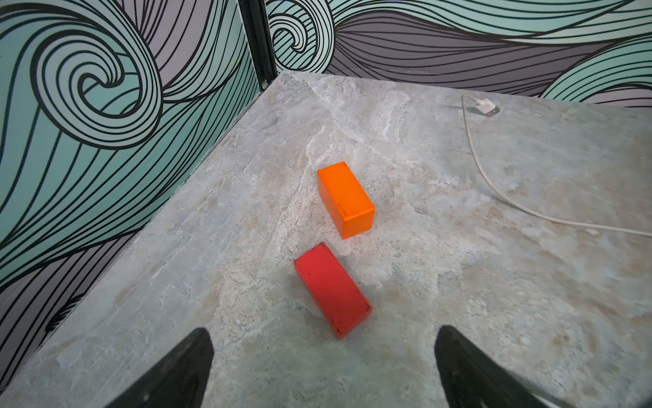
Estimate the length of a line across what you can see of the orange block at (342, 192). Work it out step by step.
True span ≈ 6.5 cm
Opposite edges: (329, 166), (363, 232)
Apparent span = √((363 - 329)² + (232 - 166)²) = 74 px
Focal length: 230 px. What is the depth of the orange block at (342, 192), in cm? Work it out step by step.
Distance = focal length × true span / apparent span = 230 × 6.5 / 74 = 20.2 cm
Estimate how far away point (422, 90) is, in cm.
34.5
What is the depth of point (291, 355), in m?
0.157
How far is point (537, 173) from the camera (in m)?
0.237
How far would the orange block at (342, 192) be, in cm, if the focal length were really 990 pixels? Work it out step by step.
Distance = focal length × true span / apparent span = 990 × 6.5 / 74 = 87.0 cm
